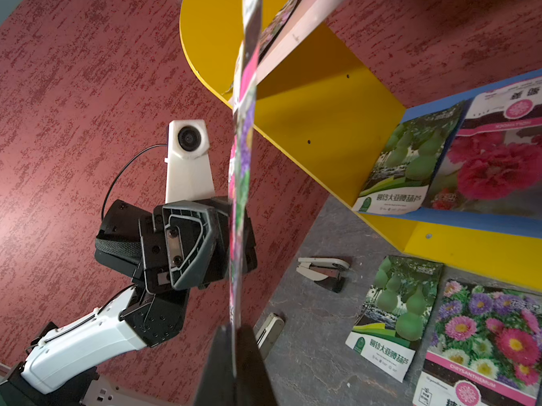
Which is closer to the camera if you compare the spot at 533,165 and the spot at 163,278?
The spot at 163,278
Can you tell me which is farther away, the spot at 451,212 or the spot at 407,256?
The spot at 407,256
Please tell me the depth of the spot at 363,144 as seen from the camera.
48.1cm
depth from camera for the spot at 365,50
62.0cm
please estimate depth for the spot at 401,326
46.4cm
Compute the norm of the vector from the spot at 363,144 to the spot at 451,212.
18.5cm
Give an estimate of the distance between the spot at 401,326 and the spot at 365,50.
52.1cm
